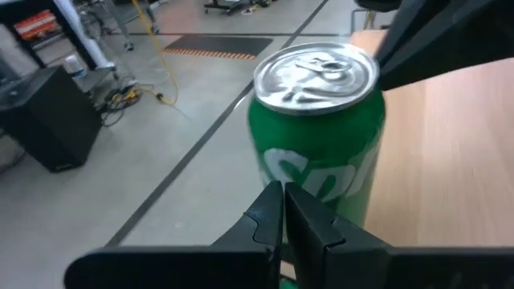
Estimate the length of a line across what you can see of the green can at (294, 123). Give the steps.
Physical span ≈ 5.7 cm
Edge pixels: (247, 114), (381, 140)
Span in pixels = sqrt((381 - 247)^2 + (140 - 114)^2) = 136 px
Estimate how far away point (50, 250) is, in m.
1.44
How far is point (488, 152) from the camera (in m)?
0.21
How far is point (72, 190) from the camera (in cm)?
174.4
